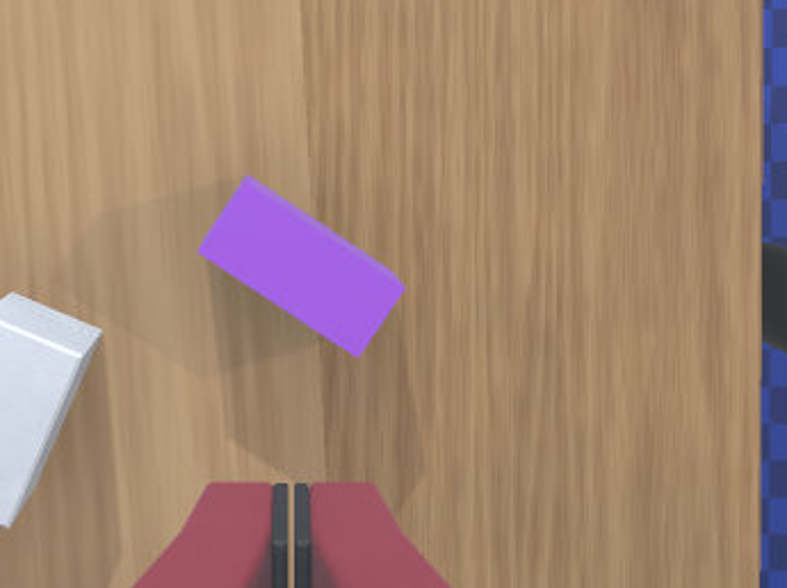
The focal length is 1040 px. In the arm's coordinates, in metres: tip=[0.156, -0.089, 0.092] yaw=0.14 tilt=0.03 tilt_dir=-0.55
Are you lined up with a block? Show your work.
Block: at (302, 265)
Where the gripper would land: (278, 300)
Gap right in the image ≈ 0.008 m
Gap up in the image ≈ 0.011 m
Image right, in the arm's axes = (cos(yaw), sin(yaw)) = (cos(0.14), sin(0.14)) = (0.990, 0.140)
Image up, in the arm's axes = (-sin(yaw), cos(yaw)) = (-0.140, 0.990)
Move = gap right × image right + gap up × image up = 0.008 × (0.990, 0.140) + 0.011 × (-0.140, 0.990) = (0.006, 0.012) m
Target = tip + move = (0.156, -0.089) + (0.006, 0.012) = (0.162, -0.077) m
Length of the move = √(0.006² + 0.012²) = 0.013 m
Lined up (within 0.02 m)? 0.013 < 0.02, so yes
